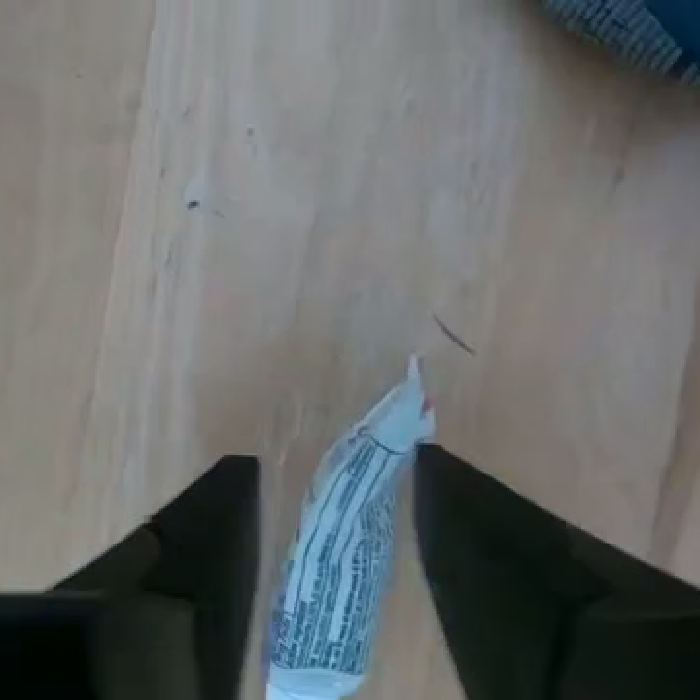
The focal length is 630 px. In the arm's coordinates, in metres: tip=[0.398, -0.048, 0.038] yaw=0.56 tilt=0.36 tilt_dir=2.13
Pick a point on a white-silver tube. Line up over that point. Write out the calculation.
White-silver tube: pixel (333, 555)
Going straight down, the gripper lands at: (318, 439)
Error right in the image ≈ 0.002 m
Error up in the image ≈ -0.021 m
Image right, in the arm's axes = (cos(yaw), sin(yaw)) = (cos(0.56), sin(0.56)) = (0.847, 0.531)
Image up, in the arm's axes = (-sin(yaw), cos(yaw)) = (-0.531, 0.847)
Move = error right × image right + error up × image up = 0.002 × (0.847, 0.531) + (-0.021) × (-0.531, 0.847) = (0.013, -0.017) m
Target = tip + move = (0.398, -0.048) + (0.013, -0.017) = (0.411, -0.065) m
Distance to move = √(0.013² + (-0.017)²) = 0.021 m
Lined up to begin with (within 0.02 m)? 0.021 ≥ 0.02, so no
